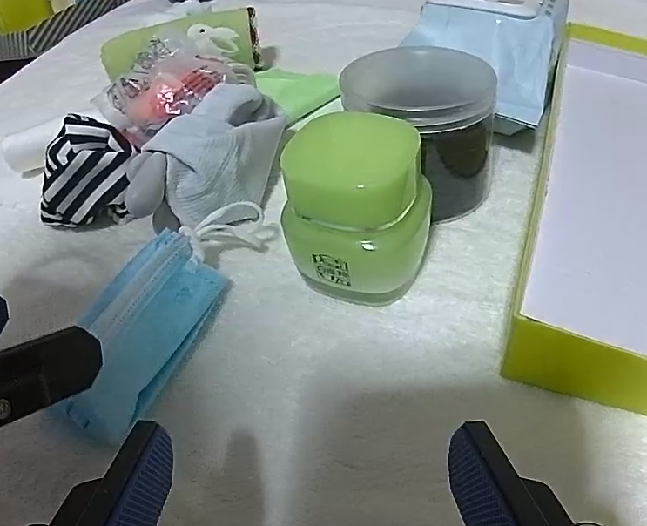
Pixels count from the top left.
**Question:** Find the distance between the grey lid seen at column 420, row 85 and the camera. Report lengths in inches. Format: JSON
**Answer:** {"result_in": 8.8}

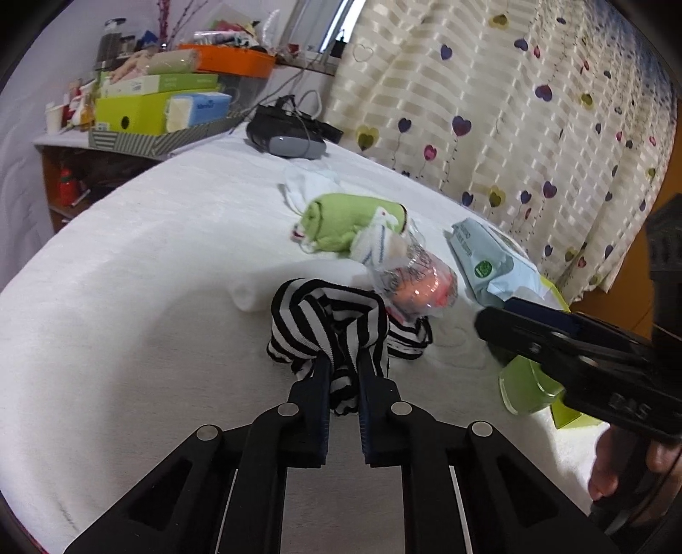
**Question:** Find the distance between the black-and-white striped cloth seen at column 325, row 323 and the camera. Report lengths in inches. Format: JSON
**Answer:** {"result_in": 4.7}

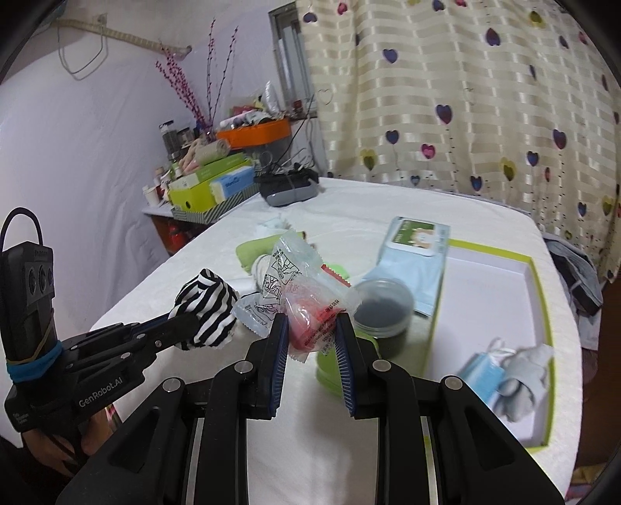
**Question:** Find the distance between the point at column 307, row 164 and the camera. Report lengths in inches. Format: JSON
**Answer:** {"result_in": 35.7}

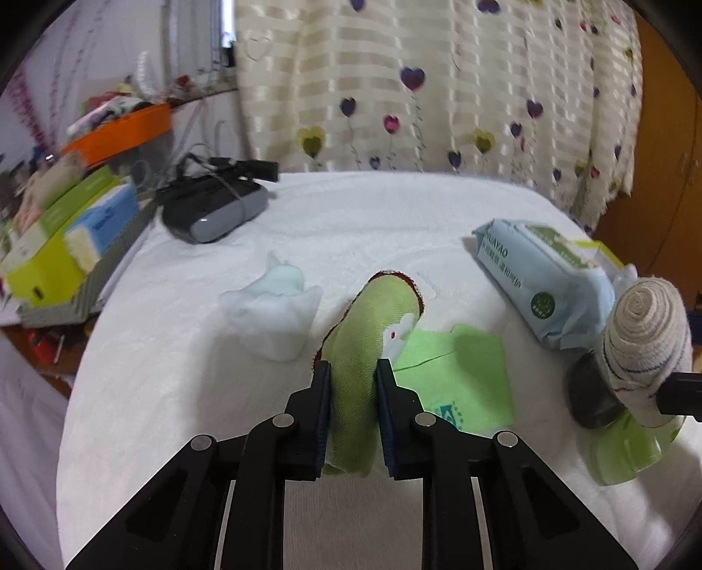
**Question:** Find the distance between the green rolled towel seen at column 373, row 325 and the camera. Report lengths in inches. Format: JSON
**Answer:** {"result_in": 5.1}

